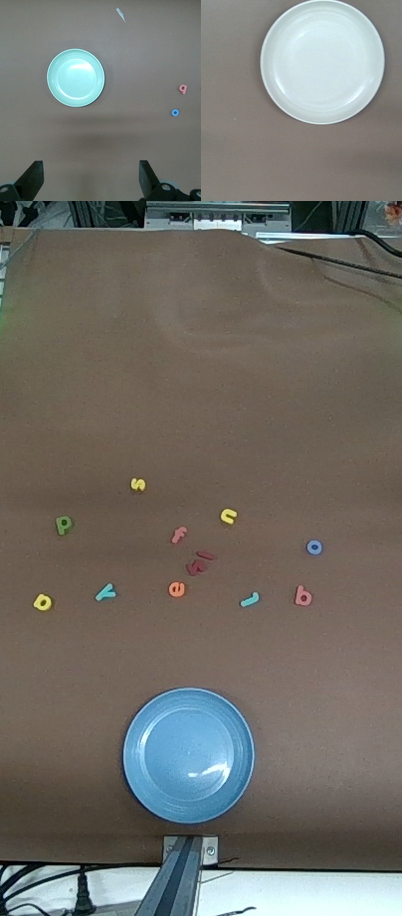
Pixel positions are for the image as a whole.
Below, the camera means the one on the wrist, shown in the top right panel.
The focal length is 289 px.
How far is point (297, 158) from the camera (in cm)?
54.4
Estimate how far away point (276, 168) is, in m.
0.553
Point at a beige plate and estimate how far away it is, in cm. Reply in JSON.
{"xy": [322, 62], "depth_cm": 48.0}
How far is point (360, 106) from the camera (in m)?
0.489
